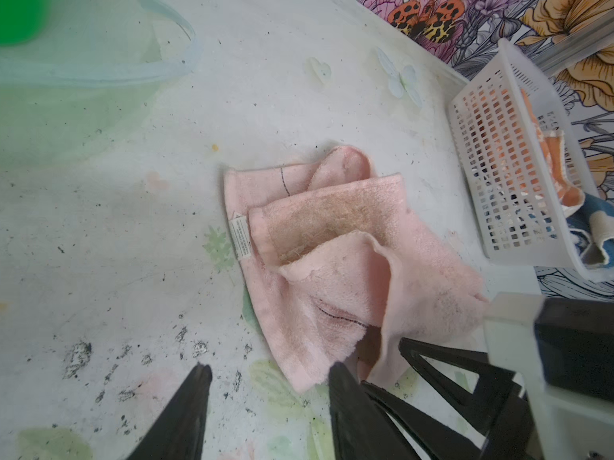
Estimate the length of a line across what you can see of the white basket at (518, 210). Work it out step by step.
Real size ~ 30.0 cm
Edge pixels: (494, 56), (553, 266)
Size in the image = sqrt((553 - 494)**2 + (266 - 56)**2) = 218 px
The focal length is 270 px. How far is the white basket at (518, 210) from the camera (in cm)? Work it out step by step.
Depth = focal length * real size / size in the image = 270 * 30.0 / 218 = 37.2 cm
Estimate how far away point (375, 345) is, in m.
0.24
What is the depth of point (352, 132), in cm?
33.7
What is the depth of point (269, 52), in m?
0.30
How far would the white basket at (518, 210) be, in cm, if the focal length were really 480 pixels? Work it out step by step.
Depth = focal length * real size / size in the image = 480 * 30.0 / 218 = 66.1 cm
